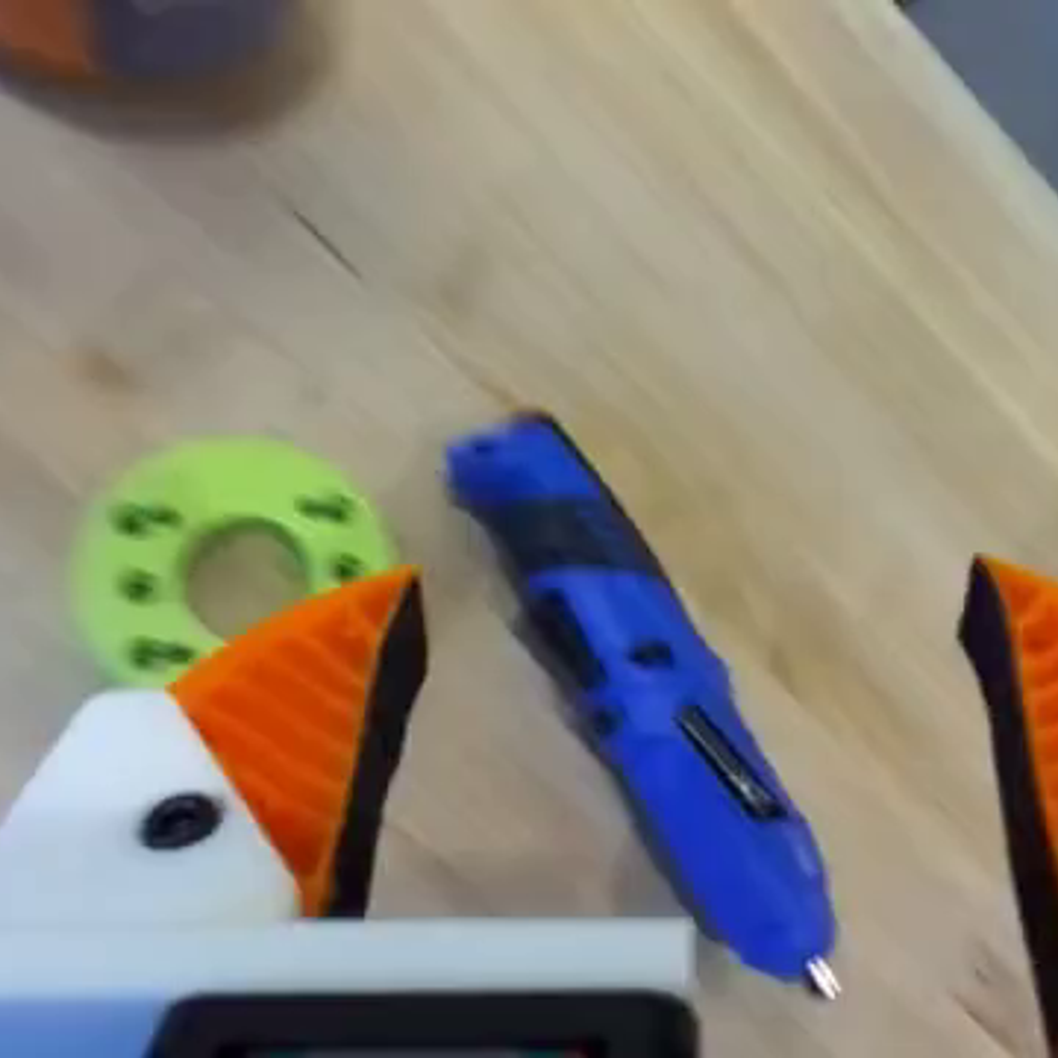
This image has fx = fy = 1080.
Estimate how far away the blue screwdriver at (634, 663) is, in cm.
34.6
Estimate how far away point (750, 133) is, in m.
0.473
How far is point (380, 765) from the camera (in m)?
0.148
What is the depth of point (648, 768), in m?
0.341
